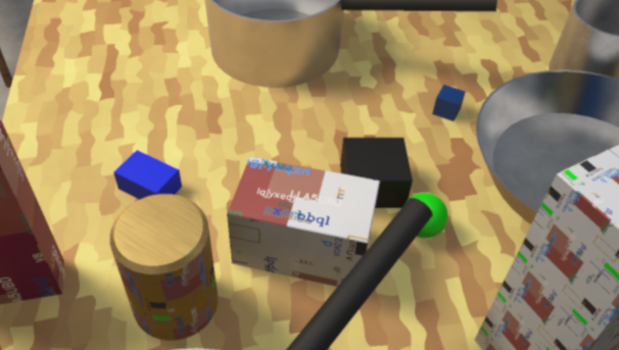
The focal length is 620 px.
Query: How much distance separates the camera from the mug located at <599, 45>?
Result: 70.0cm
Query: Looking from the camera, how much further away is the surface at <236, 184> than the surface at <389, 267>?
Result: 18.8cm
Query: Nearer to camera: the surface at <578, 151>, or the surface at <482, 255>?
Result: the surface at <482, 255>
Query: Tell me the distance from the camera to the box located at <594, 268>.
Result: 37.6cm
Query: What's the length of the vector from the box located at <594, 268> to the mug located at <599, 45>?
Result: 40.9cm
